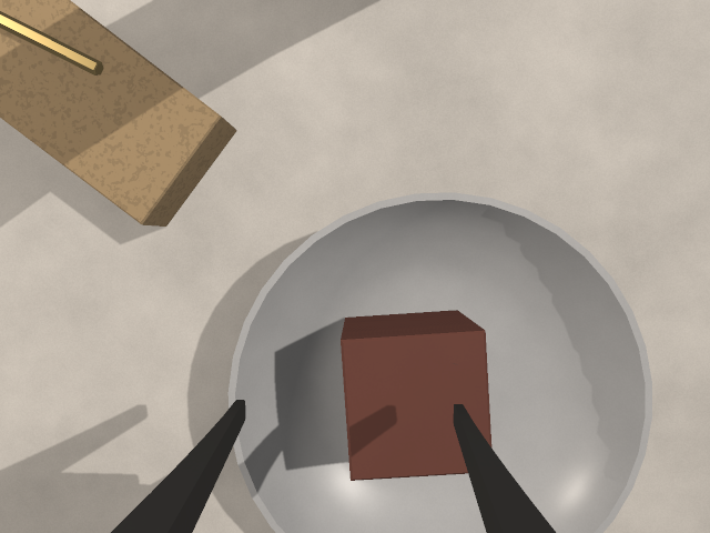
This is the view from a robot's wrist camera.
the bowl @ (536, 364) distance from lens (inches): 9.1
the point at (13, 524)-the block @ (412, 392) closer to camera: block @ (412, 392)
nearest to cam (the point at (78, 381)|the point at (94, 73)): point at (94, 73)
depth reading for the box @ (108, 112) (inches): 8.1
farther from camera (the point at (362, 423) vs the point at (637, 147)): point at (637, 147)
